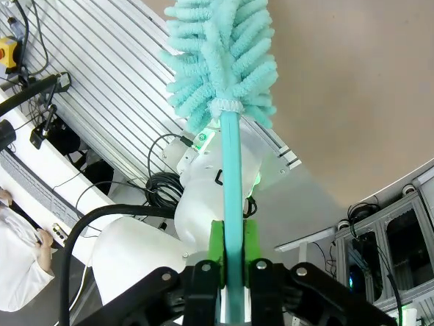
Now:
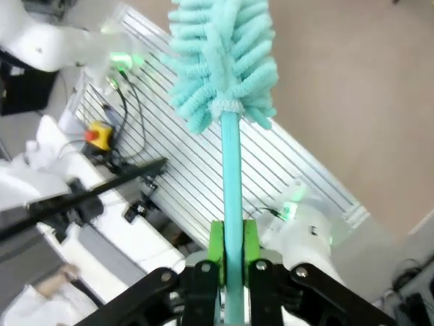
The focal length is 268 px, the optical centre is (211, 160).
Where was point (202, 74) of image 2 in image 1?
moved
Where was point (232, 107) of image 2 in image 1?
moved
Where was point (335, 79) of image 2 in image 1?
out of view
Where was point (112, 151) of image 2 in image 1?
[21, 67]
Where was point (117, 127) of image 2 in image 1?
[23, 40]
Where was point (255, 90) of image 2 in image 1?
moved
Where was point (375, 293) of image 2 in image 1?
[328, 222]
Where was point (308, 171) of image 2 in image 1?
hidden
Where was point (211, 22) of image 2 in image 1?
moved
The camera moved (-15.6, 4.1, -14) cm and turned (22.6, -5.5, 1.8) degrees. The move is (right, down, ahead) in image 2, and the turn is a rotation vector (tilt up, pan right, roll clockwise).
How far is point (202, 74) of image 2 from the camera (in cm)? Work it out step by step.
Same point in image 1: it moved, so can't triangulate
Depth ≈ 13.0 cm
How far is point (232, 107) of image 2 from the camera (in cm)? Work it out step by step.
Same point in image 1: it moved, so can't triangulate
Depth ≈ 12.6 cm
